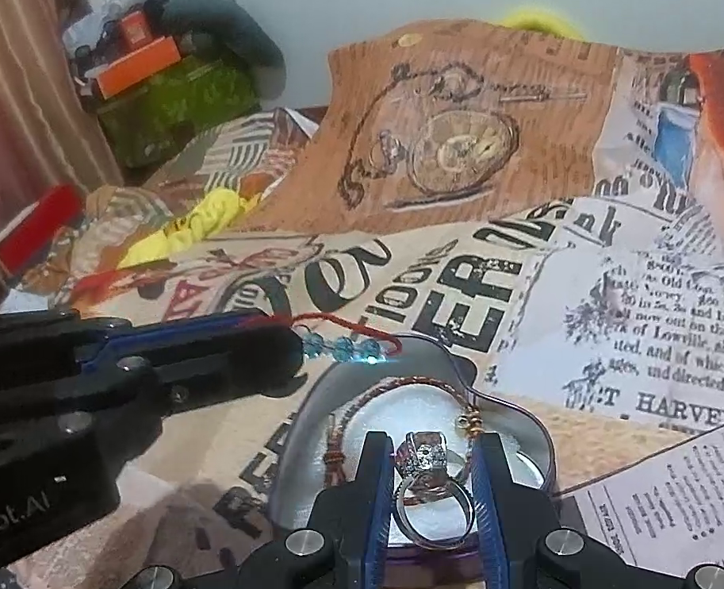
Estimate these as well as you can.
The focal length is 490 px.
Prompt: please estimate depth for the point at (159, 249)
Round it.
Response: Roughly 60 centimetres.

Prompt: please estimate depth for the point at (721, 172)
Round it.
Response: Roughly 40 centimetres.

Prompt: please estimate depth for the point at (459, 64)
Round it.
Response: Roughly 57 centimetres.

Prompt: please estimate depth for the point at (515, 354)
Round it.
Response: Roughly 22 centimetres.

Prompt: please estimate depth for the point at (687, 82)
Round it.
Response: Roughly 52 centimetres.

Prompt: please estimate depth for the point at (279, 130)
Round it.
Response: Roughly 102 centimetres.

